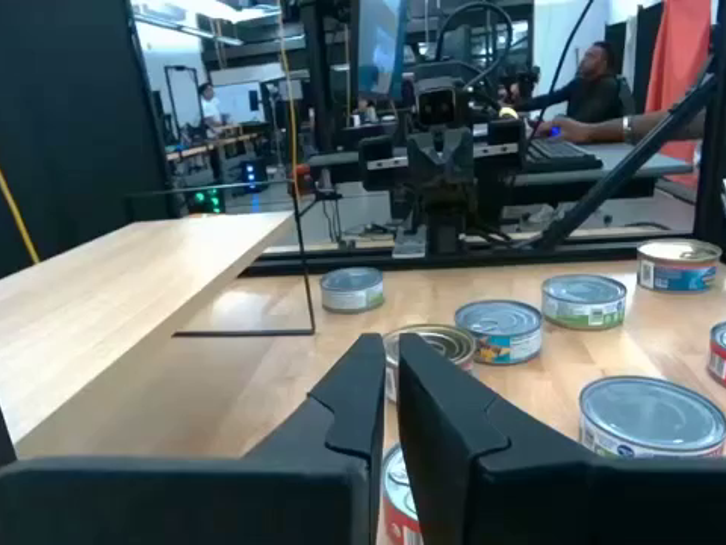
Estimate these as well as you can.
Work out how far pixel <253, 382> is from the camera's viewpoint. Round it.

48 cm

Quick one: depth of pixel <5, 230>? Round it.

152 cm

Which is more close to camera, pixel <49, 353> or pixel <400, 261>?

pixel <49, 353>

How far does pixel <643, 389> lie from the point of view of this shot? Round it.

36 cm

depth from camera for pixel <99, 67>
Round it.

161 cm

